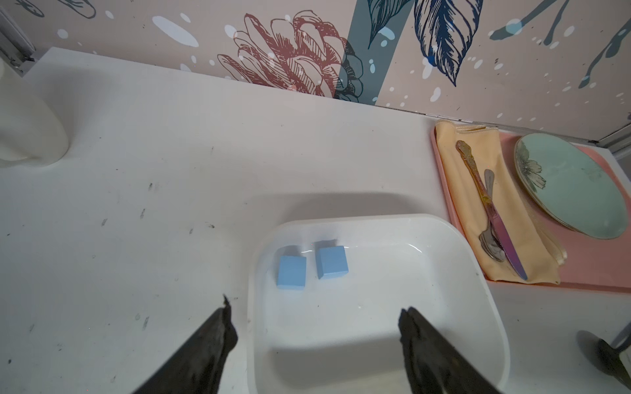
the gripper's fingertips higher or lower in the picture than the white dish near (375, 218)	lower
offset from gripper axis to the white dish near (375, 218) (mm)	69 right / 49 down
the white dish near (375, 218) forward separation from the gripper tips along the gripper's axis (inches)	5.8
